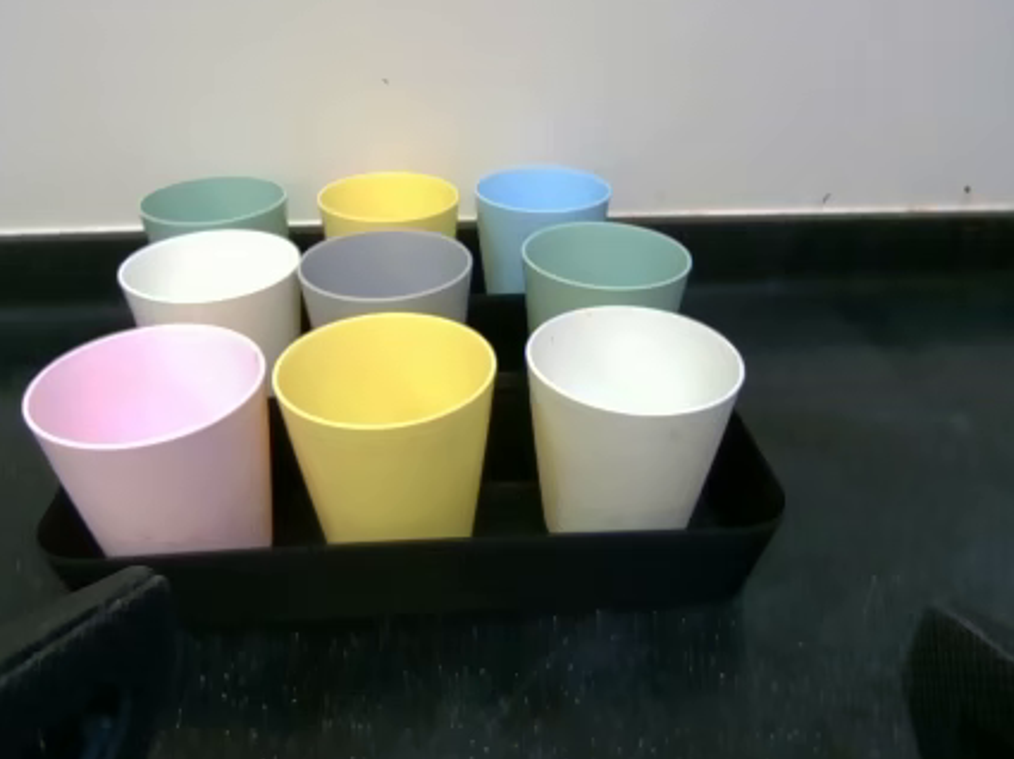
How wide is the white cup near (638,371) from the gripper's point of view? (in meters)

0.064 m

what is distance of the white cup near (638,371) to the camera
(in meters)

0.299 m

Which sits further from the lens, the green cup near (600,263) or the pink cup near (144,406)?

the green cup

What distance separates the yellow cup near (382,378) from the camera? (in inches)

11.7 in

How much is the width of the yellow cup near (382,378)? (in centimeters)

6.3 cm

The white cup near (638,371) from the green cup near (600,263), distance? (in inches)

3.3 in

